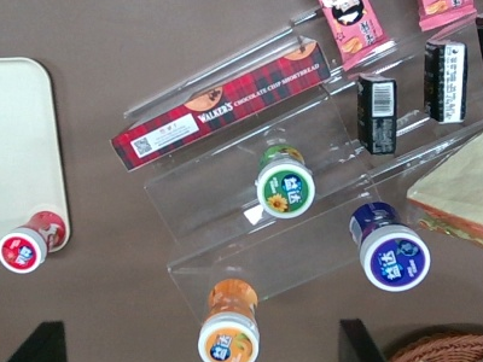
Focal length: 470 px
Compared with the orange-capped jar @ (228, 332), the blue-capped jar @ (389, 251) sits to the right in the photo.
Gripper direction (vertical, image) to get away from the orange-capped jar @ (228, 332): up.
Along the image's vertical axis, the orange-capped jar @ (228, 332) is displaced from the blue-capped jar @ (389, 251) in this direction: down.
